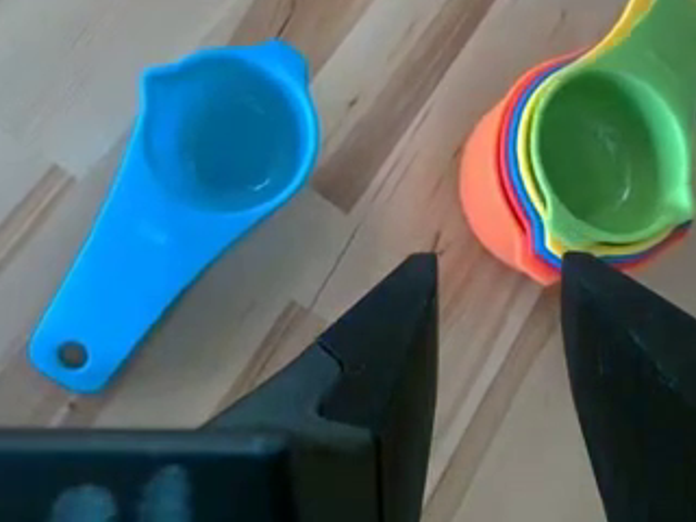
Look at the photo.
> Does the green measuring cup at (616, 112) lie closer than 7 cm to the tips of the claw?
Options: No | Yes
No
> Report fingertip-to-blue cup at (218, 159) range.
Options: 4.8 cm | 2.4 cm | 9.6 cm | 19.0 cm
19.0 cm
